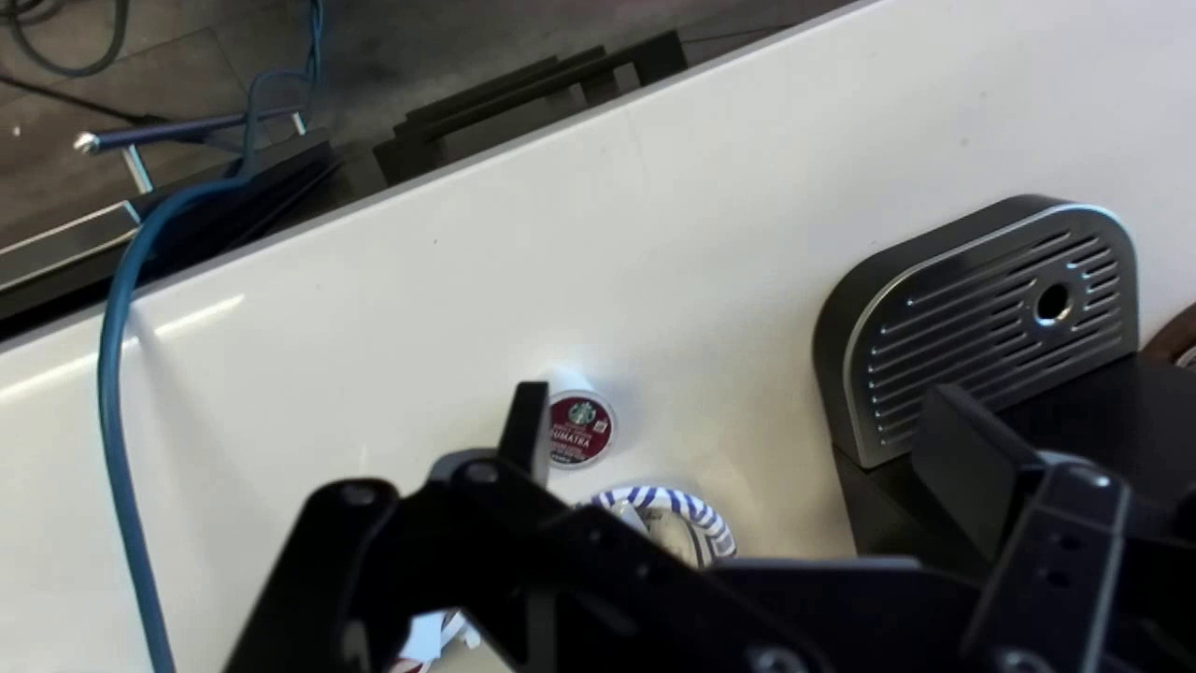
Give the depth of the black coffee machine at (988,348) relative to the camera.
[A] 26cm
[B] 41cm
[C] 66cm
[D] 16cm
[B] 41cm
